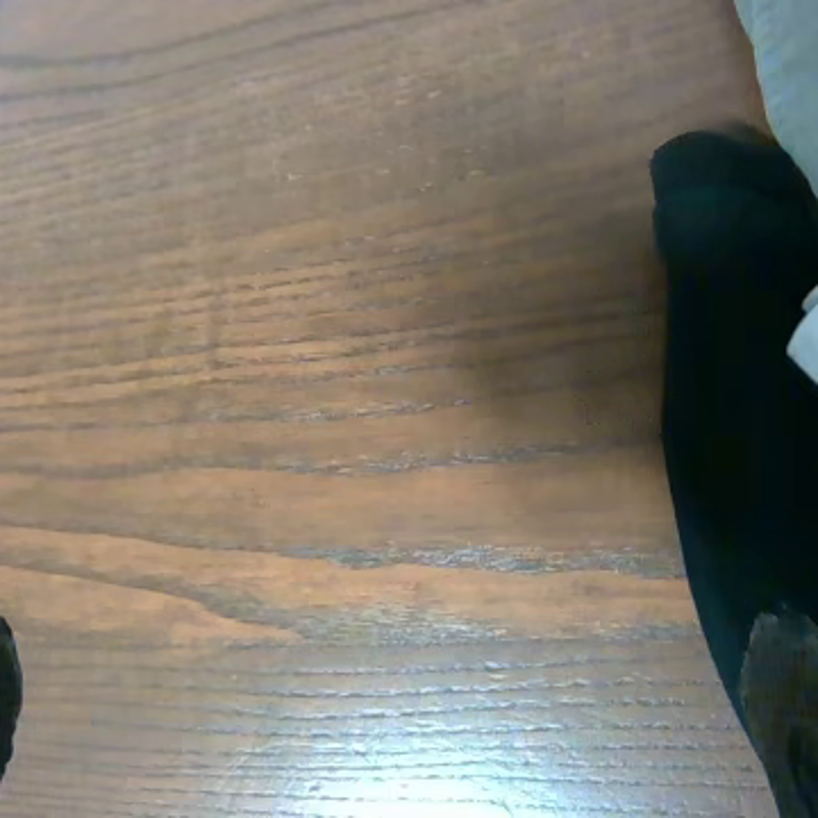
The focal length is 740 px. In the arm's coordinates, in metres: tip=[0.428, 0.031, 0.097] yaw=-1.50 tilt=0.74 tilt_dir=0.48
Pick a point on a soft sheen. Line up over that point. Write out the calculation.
Soft sheen: at (403, 785)
Where the gripper would land: (512, 632)
Offset right in the picture ≈ -0.030 m
Offset up in the picture ≈ -0.040 m
Picture right, in the arm's axes = (cos(yaw), sin(yaw)) = (cos(-1.50), sin(-1.50)) = (0.071, -0.997)
Picture up, in the arm's axes = (-sin(yaw), cos(yaw)) = (0.997, 0.071)
Move = offset right × picture right + offset up × picture up = -0.030 × (0.071, -0.997) + (-0.040) × (0.997, 0.071) = (-0.042, 0.027) m
Goal = tip + move = (0.428, 0.031) + (-0.042, 0.027) = (0.386, 0.058) m
Length of the move = √((-0.042)² + 0.027²) = 0.050 m
Lined up before the move (within 0.02 m)? 0.050 ≥ 0.02, so no
